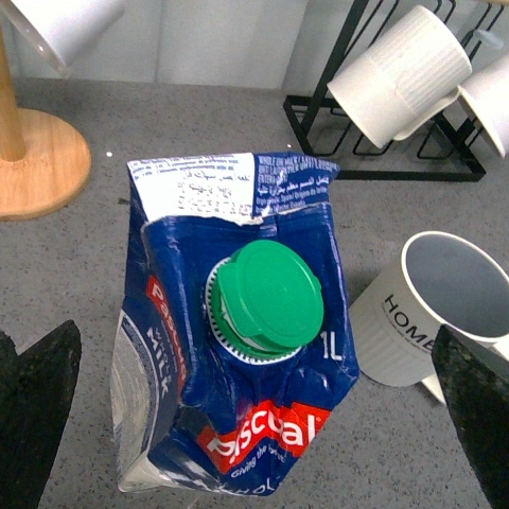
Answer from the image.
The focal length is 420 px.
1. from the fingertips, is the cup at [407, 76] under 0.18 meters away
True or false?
False.
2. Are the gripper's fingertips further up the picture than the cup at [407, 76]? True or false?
False.
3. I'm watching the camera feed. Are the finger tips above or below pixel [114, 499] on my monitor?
Above.
